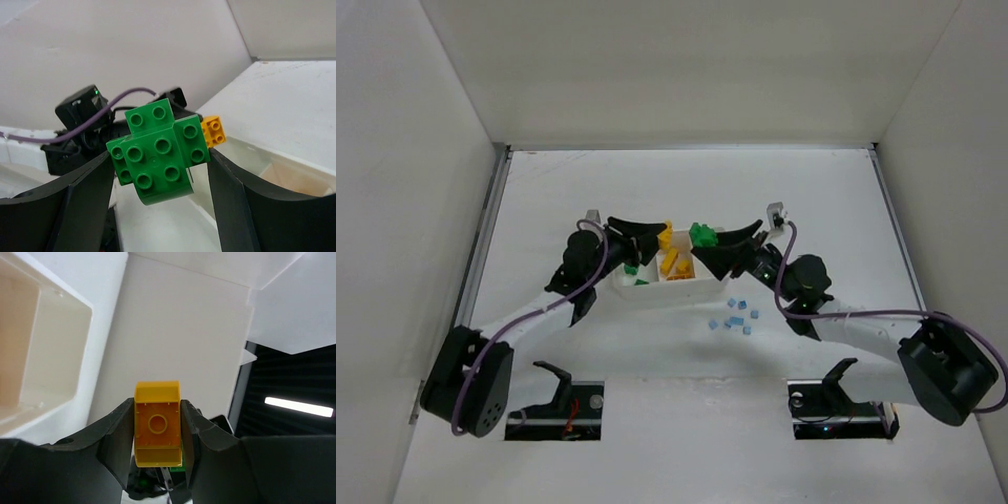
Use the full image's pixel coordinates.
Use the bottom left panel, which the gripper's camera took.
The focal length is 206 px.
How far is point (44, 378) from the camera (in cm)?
28.9
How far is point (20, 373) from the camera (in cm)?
20.9
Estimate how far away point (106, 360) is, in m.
0.791
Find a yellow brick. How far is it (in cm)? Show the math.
Pixel: (157, 409)
Edge pixels: (156, 381), (158, 466)
Span in the image = √((158 - 156)² + (466 - 381)²) = 85 px
Real span ≈ 5.8 cm
Distance = focal length · real span / span in the image = 206 · 5.8 / 85 = 14.1 cm
